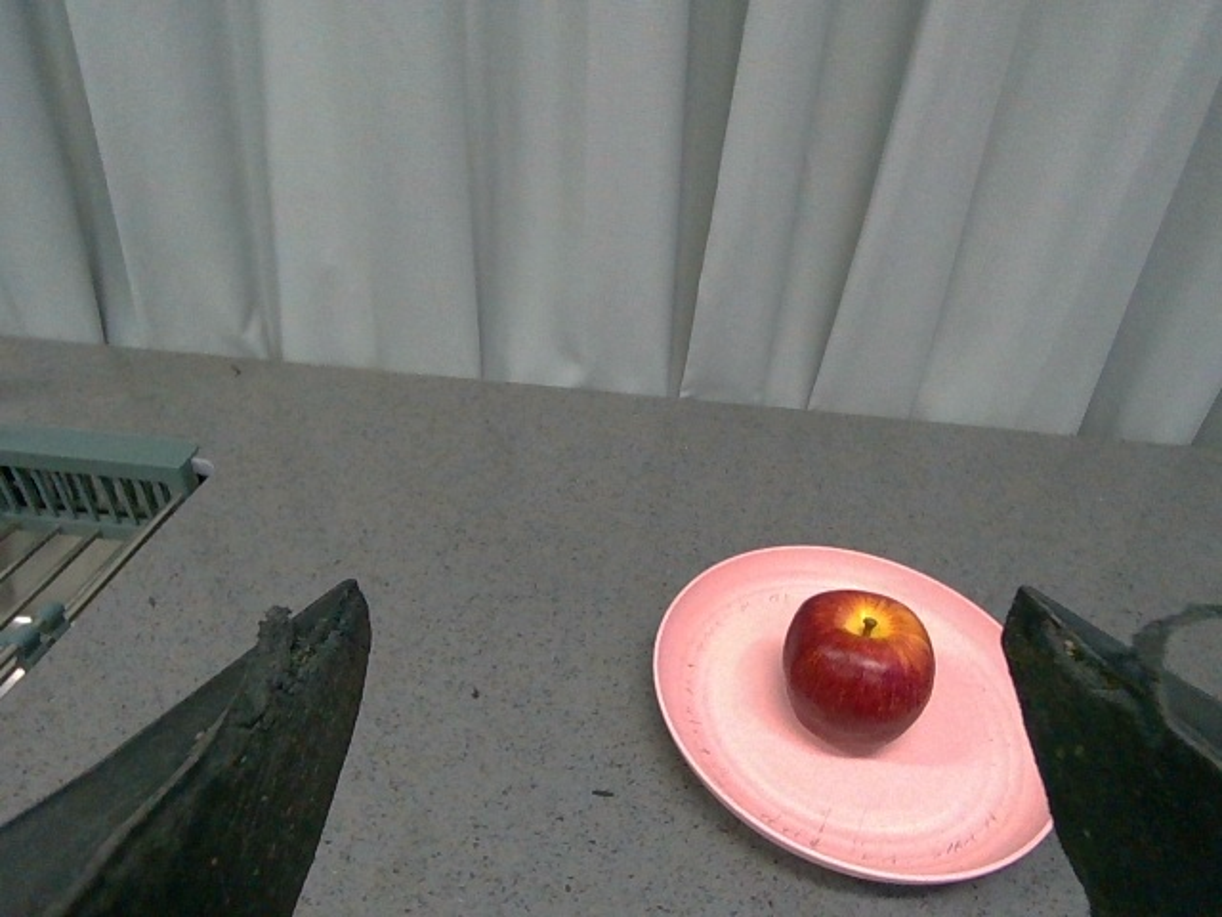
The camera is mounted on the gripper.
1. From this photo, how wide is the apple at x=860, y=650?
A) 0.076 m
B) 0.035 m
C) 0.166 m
A
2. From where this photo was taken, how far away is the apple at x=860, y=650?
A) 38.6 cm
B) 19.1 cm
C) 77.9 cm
A
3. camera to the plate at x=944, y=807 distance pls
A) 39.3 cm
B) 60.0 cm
A
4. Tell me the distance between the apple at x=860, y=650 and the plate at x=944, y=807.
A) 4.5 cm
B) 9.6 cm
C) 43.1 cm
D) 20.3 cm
B
